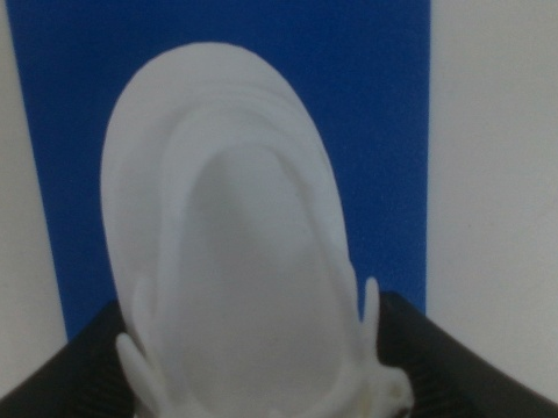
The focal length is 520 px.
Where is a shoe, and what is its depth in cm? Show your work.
Location: (248, 344)
Endpoints: (117, 285), (342, 216)
Size in pixels = sqrt((342 - 117)^2 + (285 - 216)^2) = 235 px
True size: about 6.2 cm
Distance from the camera = focal length * true size / size in pixels = 520 * 6.2 / 235 = 13.7 cm
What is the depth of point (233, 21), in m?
0.136
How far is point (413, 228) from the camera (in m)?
0.146
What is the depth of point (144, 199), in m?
0.132
